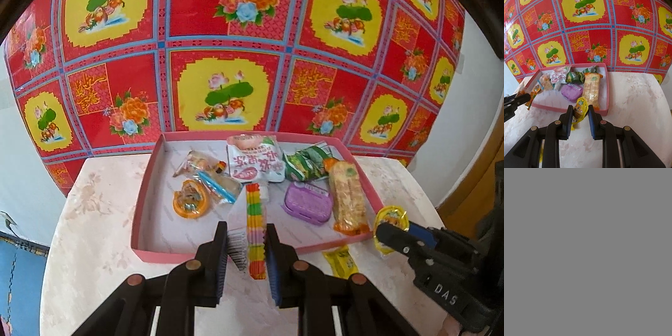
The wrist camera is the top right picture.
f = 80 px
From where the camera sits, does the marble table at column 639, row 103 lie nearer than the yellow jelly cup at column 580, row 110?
no
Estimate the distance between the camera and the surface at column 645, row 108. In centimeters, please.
15.4 cm
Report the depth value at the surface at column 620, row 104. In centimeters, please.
17.9 cm
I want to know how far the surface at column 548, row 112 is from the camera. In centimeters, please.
18.4 cm
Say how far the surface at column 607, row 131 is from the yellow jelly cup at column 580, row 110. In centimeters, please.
5.3 cm
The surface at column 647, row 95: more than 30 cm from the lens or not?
no
